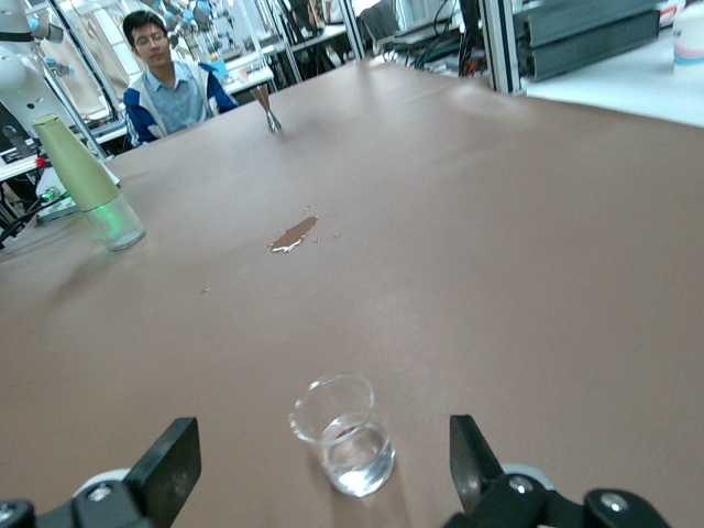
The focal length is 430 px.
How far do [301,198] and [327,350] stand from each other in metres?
0.373

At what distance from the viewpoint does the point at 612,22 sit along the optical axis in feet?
2.628

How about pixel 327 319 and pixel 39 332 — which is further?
pixel 39 332

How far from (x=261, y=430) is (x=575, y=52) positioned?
893 mm

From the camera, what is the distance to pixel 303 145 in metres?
0.965

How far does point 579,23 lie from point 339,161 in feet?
1.721

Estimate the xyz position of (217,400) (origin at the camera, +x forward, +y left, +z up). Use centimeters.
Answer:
(36.5, 11.8, -11.6)

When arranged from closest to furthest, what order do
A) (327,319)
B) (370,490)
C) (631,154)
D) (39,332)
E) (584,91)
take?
(370,490)
(327,319)
(631,154)
(39,332)
(584,91)

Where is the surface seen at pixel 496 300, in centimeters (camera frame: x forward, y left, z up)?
(35.9, -12.0, -2.9)

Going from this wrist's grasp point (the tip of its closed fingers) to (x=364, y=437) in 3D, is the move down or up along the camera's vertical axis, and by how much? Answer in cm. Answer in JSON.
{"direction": "down", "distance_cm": 5.3}

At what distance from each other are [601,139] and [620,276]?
0.287 m

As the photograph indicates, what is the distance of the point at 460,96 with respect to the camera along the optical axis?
893mm

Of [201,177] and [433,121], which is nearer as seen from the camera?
[433,121]

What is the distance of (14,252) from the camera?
3.230 ft

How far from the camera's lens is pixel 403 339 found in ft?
1.172

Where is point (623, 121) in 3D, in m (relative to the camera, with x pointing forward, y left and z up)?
(0.564, -0.359, 0.194)

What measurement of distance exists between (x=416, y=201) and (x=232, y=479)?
0.388 meters

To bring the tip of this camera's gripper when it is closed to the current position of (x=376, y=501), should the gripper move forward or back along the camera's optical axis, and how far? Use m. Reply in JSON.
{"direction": "forward", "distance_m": 0.089}

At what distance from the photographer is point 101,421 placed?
1.280 ft

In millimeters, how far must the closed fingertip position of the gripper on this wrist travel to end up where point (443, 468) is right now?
129

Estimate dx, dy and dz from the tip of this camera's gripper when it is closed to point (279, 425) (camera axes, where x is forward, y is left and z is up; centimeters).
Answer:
(16.0, 4.6, -6.2)

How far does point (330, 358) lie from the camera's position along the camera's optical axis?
367 millimetres

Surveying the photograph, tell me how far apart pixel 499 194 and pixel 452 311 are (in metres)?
0.207

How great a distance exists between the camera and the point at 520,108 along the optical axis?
2.367 feet

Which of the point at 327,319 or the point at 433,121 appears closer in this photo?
the point at 327,319

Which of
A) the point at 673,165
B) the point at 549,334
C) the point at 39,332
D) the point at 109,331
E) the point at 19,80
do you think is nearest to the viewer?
the point at 549,334

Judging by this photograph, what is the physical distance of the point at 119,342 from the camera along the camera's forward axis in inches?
19.63
